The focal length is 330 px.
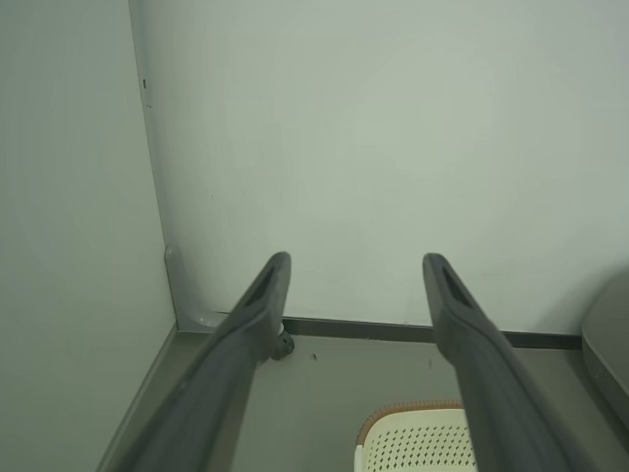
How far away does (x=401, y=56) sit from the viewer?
0.492 meters

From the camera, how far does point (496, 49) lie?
0.470m

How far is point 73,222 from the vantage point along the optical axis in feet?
1.340

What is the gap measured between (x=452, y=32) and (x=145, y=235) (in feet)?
1.896

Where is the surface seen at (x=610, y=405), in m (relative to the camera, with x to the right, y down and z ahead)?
(0.636, 0.366, 0.584)

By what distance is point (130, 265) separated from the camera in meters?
0.531

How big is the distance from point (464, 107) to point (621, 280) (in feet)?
1.719

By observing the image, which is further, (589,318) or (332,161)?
(589,318)

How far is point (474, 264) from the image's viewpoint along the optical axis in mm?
662

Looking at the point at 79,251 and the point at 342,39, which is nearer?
the point at 79,251

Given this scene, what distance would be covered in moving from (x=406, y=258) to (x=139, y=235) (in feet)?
1.601

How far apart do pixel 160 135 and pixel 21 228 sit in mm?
293

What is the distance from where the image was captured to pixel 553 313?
708 millimetres

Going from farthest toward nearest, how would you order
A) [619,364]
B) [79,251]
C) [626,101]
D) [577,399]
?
[577,399] > [619,364] > [626,101] > [79,251]

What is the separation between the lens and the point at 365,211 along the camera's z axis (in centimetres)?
62.3

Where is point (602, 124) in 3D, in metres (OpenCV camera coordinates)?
(0.499, -0.198, 0.498)

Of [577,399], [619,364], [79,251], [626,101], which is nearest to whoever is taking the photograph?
[79,251]

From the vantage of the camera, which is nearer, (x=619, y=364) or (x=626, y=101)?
(x=626, y=101)

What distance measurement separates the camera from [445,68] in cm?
49.2

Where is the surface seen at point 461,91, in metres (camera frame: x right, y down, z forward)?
(0.238, -0.235, 0.504)

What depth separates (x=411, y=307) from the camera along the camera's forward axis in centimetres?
73.2

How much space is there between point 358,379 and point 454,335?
2.206ft

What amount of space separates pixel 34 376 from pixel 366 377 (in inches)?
21.70
